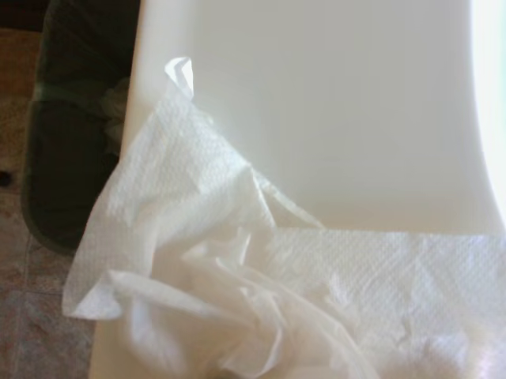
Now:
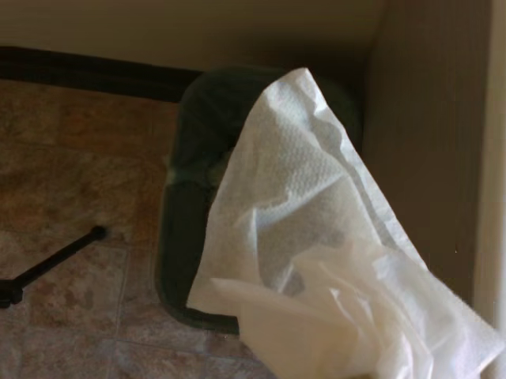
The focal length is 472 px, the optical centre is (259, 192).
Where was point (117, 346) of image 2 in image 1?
[27, 297]
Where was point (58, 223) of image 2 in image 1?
out of view
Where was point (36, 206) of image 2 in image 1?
out of view
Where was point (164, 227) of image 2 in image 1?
[31, 148]
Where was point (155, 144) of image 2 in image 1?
hidden
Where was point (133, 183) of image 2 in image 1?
hidden
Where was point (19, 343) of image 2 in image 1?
out of view
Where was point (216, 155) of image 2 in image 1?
[107, 80]
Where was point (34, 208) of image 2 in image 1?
out of view
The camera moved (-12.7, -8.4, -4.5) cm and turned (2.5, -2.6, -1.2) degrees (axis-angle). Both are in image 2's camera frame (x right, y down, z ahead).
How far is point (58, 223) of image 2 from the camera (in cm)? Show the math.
Match in image 1: out of view, so can't triangulate
Estimated depth ≈ 106.3 cm
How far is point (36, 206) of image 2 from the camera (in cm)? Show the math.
Match in image 1: out of view, so can't triangulate
Estimated depth ≈ 107.0 cm
